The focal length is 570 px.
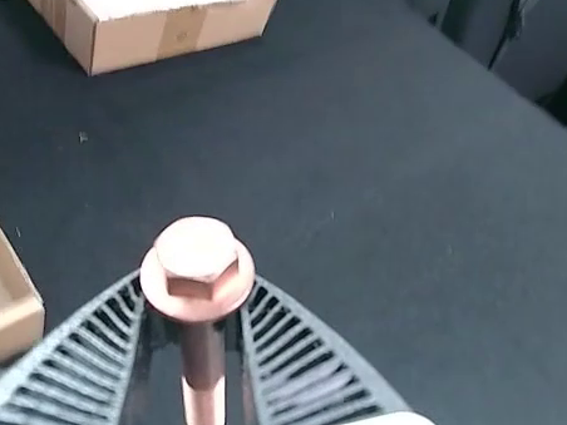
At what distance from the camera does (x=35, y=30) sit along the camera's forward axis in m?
0.429

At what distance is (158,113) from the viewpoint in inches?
16.90

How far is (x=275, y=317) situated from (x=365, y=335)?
0.937 feet

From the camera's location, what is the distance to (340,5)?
0.661 m

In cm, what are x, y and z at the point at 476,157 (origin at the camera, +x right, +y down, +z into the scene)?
(18.3, -5.3, 56.0)

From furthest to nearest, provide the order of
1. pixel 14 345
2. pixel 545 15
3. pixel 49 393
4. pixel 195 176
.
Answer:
pixel 545 15 → pixel 195 176 → pixel 14 345 → pixel 49 393

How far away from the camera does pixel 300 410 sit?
0.086m

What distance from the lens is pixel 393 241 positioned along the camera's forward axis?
444 mm

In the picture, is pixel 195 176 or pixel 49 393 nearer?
pixel 49 393

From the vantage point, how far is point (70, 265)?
0.325m

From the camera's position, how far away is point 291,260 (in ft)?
1.294

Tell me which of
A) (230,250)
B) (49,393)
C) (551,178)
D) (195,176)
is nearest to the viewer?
(49,393)

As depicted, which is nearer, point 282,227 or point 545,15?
point 282,227

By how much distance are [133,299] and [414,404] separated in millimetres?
291

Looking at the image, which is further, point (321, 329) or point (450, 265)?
point (450, 265)

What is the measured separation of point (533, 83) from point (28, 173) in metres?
1.103

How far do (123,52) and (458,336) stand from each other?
0.321 metres

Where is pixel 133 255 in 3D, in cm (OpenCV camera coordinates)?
(-9.2, 2.6, 34.6)

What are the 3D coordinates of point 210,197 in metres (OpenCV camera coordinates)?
(-0.052, -0.011, 0.399)

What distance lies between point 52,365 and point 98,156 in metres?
0.309

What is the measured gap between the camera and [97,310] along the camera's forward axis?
0.106m

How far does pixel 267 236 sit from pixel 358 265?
6.9 centimetres

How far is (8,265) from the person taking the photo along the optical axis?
27.6 centimetres
